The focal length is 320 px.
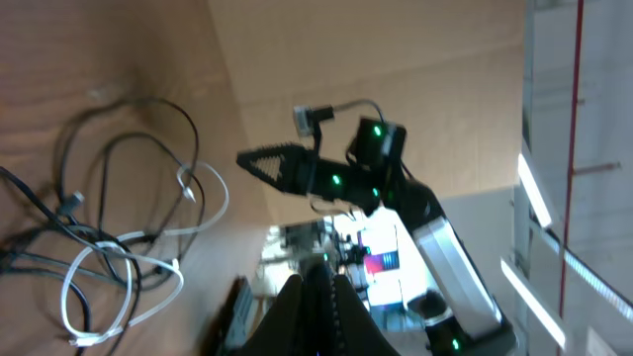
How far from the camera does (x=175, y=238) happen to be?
51.0cm

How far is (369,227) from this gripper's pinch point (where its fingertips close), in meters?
3.325

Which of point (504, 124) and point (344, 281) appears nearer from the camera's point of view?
point (344, 281)

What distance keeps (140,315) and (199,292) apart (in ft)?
0.487

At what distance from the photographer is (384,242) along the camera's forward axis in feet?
11.091

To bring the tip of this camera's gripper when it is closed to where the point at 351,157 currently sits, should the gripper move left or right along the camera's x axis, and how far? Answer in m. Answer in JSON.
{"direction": "right", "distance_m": 0.047}

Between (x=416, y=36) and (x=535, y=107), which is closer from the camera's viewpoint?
(x=416, y=36)

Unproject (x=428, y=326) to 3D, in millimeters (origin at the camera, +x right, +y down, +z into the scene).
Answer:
(171, 230, 497)

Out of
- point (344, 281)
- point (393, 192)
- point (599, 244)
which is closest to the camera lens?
point (344, 281)

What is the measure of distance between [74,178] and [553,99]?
3.477 meters

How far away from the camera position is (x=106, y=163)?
39.3 centimetres

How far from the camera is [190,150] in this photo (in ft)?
1.994

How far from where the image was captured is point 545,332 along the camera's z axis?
371.4cm

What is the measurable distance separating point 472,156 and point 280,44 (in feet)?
2.057

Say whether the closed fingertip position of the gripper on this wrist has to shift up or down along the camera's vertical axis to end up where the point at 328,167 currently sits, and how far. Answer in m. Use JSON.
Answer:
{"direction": "up", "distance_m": 0.049}

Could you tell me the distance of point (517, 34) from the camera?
2.645ft

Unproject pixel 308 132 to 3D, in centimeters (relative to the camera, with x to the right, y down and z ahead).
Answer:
(-1.5, -6.5, 44.9)

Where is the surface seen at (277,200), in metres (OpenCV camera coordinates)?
(-0.136, 0.070, 1.050)

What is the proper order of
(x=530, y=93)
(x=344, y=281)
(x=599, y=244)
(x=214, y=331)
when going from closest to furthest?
(x=344, y=281), (x=214, y=331), (x=530, y=93), (x=599, y=244)

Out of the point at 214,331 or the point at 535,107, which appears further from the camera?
the point at 535,107

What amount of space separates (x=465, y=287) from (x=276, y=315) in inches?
18.05

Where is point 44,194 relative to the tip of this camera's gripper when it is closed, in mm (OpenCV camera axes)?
(-266, -19, 213)

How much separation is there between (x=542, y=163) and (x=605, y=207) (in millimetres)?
691

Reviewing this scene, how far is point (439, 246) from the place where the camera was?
44.0cm

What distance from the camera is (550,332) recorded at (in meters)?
3.447

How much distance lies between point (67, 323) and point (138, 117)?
28.5 centimetres

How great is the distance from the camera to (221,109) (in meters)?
0.796
